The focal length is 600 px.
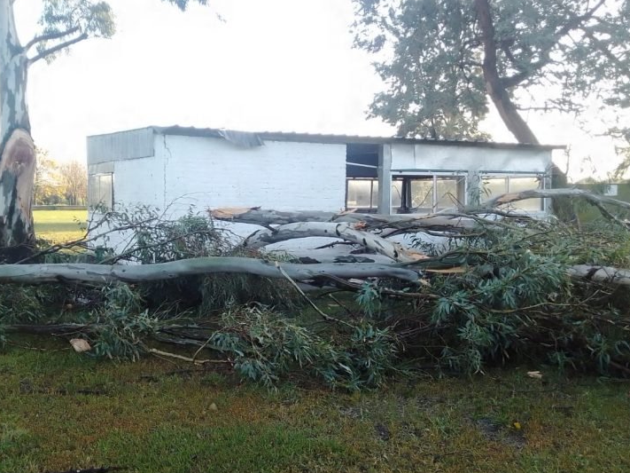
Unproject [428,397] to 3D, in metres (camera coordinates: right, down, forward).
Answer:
(0.90, 1.28, 4.81)

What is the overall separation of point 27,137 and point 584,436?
29.3ft

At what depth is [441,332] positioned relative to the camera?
551 centimetres

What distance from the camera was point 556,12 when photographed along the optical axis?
15633mm

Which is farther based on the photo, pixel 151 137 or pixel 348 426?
pixel 151 137

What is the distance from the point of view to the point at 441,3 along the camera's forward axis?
1728 centimetres

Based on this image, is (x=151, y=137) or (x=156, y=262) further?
(x=151, y=137)

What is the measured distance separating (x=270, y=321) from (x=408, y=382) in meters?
1.29

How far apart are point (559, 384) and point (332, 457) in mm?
2448

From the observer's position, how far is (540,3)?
1562 cm

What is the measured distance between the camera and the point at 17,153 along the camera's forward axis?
30.2 ft

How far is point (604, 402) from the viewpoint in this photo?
469 centimetres

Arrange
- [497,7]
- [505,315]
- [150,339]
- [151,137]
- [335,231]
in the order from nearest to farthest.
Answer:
[505,315]
[150,339]
[335,231]
[151,137]
[497,7]

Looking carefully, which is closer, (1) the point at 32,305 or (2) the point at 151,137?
(1) the point at 32,305

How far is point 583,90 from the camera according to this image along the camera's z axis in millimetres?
16383

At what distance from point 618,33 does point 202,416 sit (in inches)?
591

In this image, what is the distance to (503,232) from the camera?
20.6ft

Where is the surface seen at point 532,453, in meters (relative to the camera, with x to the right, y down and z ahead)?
(1.35, 1.35, 3.77)

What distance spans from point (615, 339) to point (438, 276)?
155 cm

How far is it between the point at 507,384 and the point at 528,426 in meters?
0.94

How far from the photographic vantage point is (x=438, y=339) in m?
5.55

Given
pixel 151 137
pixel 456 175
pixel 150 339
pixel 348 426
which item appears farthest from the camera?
pixel 456 175

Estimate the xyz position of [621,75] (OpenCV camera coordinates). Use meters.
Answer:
(7.85, -4.11, 15.70)
